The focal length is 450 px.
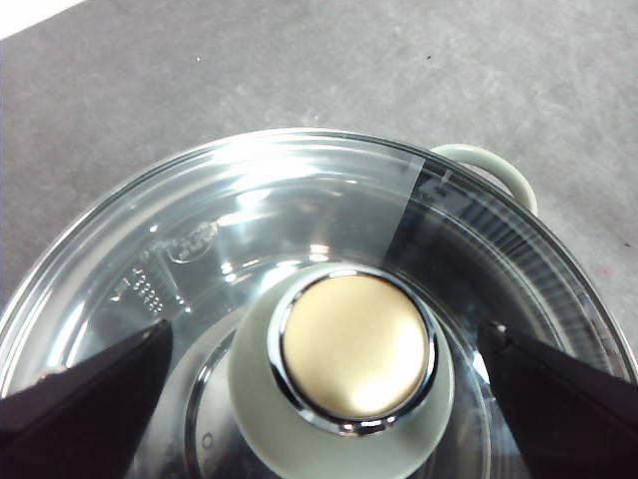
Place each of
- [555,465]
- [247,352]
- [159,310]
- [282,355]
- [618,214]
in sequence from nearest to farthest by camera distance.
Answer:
1. [555,465]
2. [282,355]
3. [247,352]
4. [159,310]
5. [618,214]

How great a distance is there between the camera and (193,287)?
22.3 cm

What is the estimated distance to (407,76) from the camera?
0.443 metres

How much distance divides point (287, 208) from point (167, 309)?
7.5 centimetres

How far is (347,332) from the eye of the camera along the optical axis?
0.124m

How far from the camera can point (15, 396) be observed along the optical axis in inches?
3.47

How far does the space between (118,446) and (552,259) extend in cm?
18.7

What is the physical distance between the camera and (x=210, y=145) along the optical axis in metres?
0.214

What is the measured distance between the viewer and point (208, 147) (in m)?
0.213

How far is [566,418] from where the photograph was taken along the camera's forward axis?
0.304 ft

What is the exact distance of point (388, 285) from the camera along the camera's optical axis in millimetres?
132

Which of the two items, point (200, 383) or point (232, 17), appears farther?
point (232, 17)

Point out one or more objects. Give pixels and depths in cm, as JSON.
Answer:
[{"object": "knob", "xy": [354, 350], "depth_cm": 12.2}]

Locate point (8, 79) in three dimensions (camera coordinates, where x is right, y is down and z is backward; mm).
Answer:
(-273, -141, -404)

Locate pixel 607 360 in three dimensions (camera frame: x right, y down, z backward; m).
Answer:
(0.119, 0.050, -0.187)

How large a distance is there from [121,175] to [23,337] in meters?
0.215

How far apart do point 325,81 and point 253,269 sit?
0.260m

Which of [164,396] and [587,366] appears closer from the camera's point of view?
[587,366]
